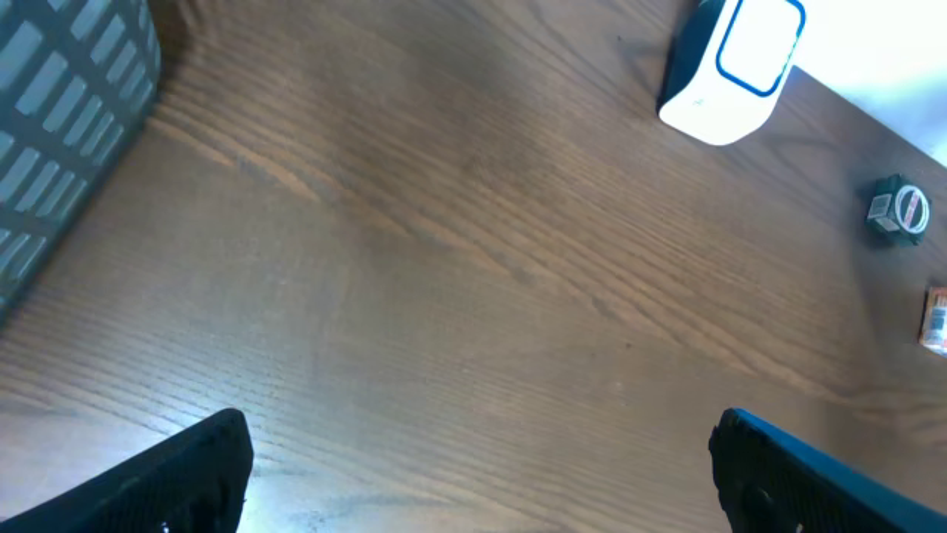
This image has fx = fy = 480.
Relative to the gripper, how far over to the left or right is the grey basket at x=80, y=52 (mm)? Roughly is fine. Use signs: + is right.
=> -167
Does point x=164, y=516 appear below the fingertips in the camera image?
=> yes
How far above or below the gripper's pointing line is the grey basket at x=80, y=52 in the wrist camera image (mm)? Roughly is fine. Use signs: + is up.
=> 65
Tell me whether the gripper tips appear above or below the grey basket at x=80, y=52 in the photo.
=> below
